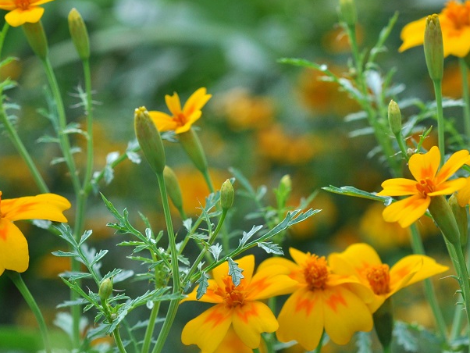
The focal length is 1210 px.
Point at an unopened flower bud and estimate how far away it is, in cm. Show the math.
Pixel: (149, 139)
Edges: (139, 108), (160, 172)
Apparent size = √((160 - 139)² + (172 - 108)²) = 67 px
Real size ≈ 1.3 cm
Distance = focal length × real size / apparent size = 1210 × 1.3 / 67 = 23.5 cm
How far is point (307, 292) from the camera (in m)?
0.240
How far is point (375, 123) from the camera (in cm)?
28.0
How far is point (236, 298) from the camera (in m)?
0.235
